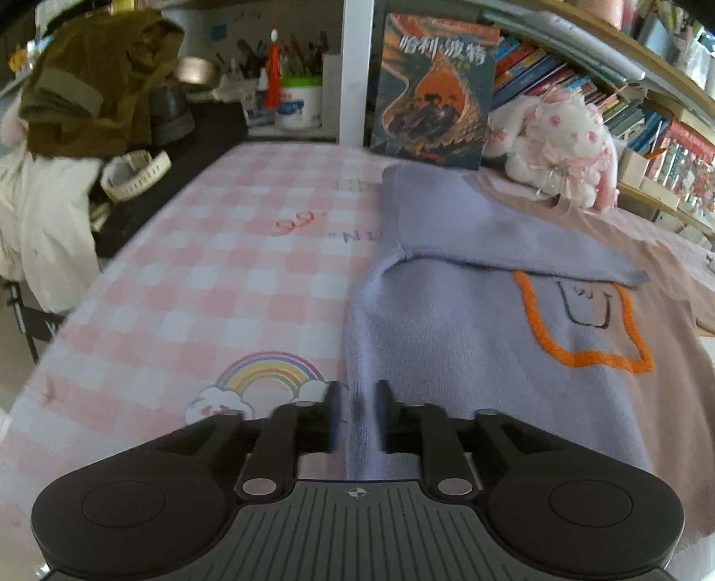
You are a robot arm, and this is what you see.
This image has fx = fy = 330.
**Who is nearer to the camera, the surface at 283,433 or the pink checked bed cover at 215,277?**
surface at 283,433

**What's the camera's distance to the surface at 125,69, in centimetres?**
29.1

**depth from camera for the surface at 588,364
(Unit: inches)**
7.9

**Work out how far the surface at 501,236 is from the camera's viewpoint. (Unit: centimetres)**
29.5

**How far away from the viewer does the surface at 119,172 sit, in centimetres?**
31.5

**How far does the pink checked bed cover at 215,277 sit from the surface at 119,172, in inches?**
9.6

